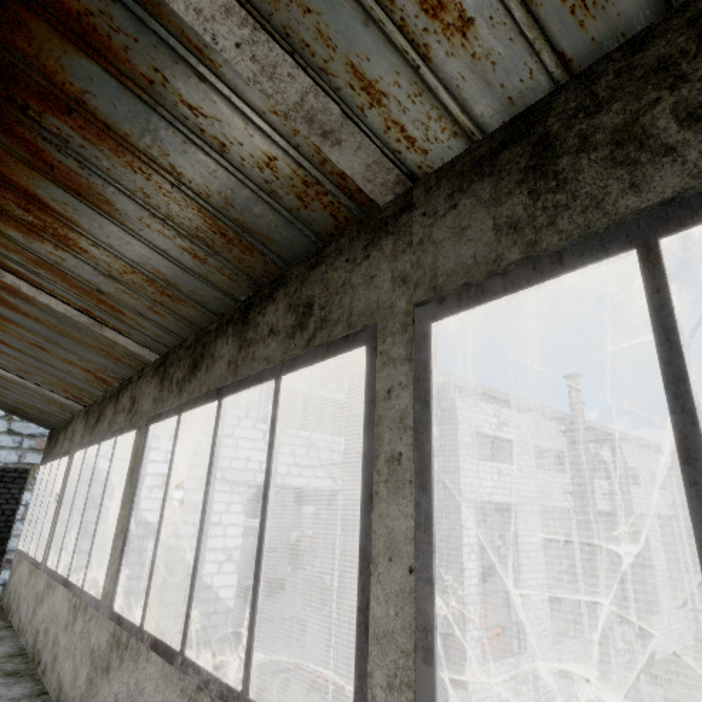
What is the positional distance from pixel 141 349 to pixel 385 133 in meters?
3.33

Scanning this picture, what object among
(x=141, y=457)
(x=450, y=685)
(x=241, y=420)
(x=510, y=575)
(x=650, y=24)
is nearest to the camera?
(x=650, y=24)

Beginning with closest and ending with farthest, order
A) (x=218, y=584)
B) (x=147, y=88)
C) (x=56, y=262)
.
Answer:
(x=147, y=88) → (x=56, y=262) → (x=218, y=584)

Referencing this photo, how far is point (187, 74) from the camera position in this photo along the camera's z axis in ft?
5.90

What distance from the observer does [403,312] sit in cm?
174

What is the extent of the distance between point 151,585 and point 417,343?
263 cm

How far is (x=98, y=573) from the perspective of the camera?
9002 mm

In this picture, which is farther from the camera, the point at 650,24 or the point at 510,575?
the point at 510,575

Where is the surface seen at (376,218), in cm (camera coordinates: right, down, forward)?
(12, -60, 205)

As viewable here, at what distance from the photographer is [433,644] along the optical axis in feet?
4.26

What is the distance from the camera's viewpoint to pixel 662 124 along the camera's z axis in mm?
1128

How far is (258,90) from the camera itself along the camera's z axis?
5.79 ft

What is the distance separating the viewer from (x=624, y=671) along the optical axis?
17.5 metres

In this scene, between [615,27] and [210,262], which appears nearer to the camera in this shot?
[615,27]

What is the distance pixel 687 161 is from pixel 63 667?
5546 millimetres

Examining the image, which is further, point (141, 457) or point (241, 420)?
point (241, 420)

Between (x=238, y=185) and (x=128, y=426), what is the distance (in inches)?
125

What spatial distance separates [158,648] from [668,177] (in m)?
3.30

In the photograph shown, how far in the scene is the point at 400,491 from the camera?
1.53 metres

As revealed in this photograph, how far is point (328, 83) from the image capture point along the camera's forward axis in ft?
5.44

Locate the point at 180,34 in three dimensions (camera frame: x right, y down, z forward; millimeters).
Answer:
(-620, -1156, 1670)

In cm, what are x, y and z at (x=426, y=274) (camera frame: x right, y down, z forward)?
(29, -29, 170)

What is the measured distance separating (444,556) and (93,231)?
44.4 ft
